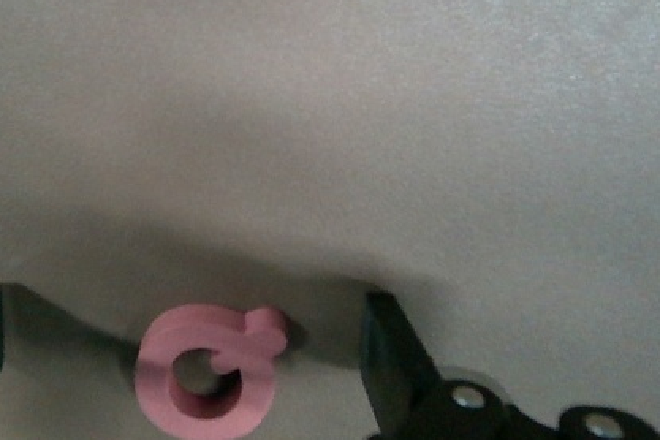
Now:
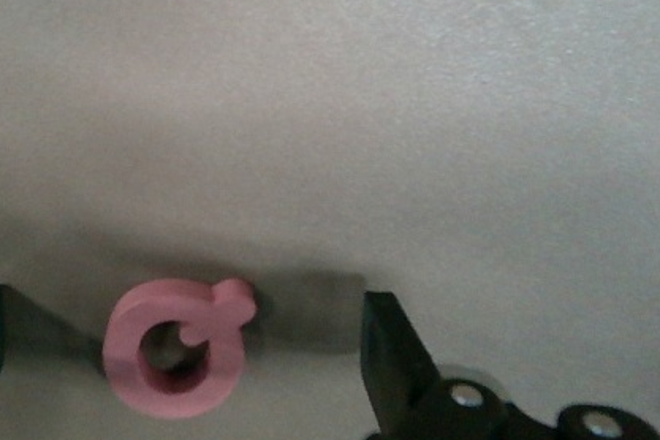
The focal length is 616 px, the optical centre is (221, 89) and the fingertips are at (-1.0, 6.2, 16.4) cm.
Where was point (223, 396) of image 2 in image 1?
[253, 426]
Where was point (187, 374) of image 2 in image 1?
[218, 400]
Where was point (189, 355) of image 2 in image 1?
[220, 382]
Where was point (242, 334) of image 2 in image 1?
[273, 362]
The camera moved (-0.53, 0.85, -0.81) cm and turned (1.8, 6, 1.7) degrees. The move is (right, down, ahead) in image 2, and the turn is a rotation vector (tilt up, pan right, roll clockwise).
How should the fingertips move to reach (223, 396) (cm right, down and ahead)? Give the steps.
Match in image 1: (253, 426)
Lens distortion: small
Without the rotation = (253, 426) rotated by (-1.8, -6, -1.7) degrees = (199, 451)
Disparity in y = 451 − 396 = 55 px
Pixels from centre = 451 − 89 = 362 px
Depth = (focal length × move down − pixels from centre × move ahead) ÷ disparity = (616 × 0.85 − 362 × (-0.81)) ÷ 55 = (523.6 − (-293.22)) ÷ 55 = 816.82 ÷ 55 = 14.9 cm
Right of the camera = (x − centre x) × depth ÷ focal length = (223 − 221) × 14.9 ÷ 616 = 0.0 cm
Down from the camera = (y − centre y) × depth ÷ focal length = (396 − 89) × 14.9 ÷ 616 = 7.4 cm
Offset = (right, down, depth) − fingertips = (0.0, 7.4, 14.9) − (-1.0, 6.2, 16.4) = (1.0, 1.2, -1.5) cm
Between the fingers? maybe
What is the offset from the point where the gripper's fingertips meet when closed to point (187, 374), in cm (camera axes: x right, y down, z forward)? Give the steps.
Match in image 1: (218, 400)
Lens distortion: small
Without the rotation = (218, 400) rotated by (-1.8, -6, -1.7) degrees = (162, 427)
Disparity in y = 427 − 374 = 53 px
Pixels from centre = 427 − 89 = 338 px
Depth = (focal length × move down − pixels from centre × move ahead) ÷ disparity = (616 × 0.85 − 338 × (-0.81)) ÷ 53 = (523.6 − (-273.78)) ÷ 53 = 797.38 ÷ 53 = 15.0 cm
Right of the camera = (x − centre x) × depth ÷ focal length = (187 − 221) × 15.0 ÷ 616 = -0.8 cm
Down from the camera = (y − centre y) × depth ÷ focal length = (374 − 89) × 15.0 ÷ 616 = 6.9 cm
Offset = (right, down, depth) − fingertips = (-0.8, 6.9, 15.0) − (-1.0, 6.2, 16.4) = (0.2, 0.7, -1.4) cm
Between the fingers? yes
